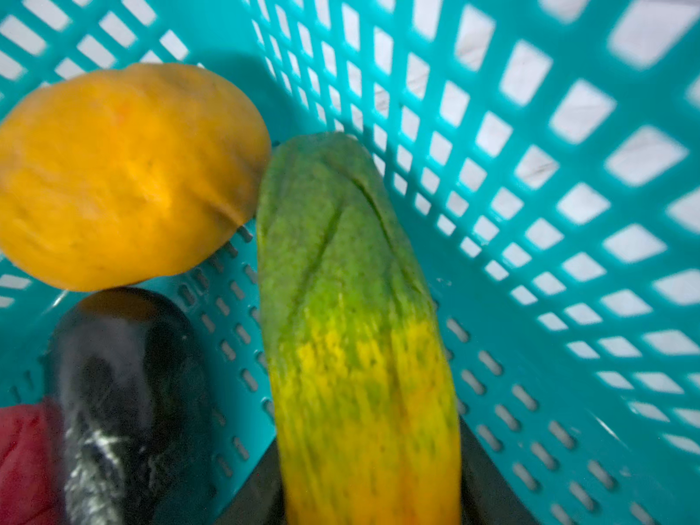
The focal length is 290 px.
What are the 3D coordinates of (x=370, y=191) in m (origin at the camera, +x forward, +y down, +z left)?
(0.076, -0.017, -0.006)

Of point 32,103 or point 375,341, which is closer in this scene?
point 375,341

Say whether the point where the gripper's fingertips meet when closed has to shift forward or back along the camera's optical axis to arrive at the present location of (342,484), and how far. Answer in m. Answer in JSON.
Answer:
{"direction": "back", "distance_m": 0.040}

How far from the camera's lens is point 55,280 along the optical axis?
3.74 inches

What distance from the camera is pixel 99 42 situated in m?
0.11

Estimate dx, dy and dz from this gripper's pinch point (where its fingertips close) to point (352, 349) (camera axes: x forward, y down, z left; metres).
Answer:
(-0.035, -0.031, 0.005)

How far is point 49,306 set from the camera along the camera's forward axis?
5.65 inches

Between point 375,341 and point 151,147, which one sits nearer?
point 375,341

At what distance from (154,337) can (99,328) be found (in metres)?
0.01

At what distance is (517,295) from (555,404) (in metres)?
0.04

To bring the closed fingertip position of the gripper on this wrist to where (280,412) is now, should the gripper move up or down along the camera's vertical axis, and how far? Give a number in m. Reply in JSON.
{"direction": "up", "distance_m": 0.020}

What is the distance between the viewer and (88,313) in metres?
0.10

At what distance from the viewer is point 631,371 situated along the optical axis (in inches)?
3.16

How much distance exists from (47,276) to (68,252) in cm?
1.4

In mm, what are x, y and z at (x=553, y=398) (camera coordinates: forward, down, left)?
(99, 44, -71)

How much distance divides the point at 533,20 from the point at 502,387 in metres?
0.10

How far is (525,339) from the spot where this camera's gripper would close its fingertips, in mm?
61

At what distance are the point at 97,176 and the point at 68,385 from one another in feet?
0.18

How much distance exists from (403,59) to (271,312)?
0.204 feet

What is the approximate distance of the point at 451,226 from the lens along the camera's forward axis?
97 mm

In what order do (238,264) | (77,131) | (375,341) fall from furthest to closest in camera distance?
(238,264) > (77,131) > (375,341)

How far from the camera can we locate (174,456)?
0.09 metres

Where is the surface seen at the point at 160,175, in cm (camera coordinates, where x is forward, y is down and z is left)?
(8.3, -2.2, 5.1)

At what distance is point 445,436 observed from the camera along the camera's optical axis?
5.9 cm

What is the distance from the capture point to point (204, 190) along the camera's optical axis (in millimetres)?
90

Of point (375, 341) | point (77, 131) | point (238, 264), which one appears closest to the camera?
point (375, 341)

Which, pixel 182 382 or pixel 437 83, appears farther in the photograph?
pixel 182 382
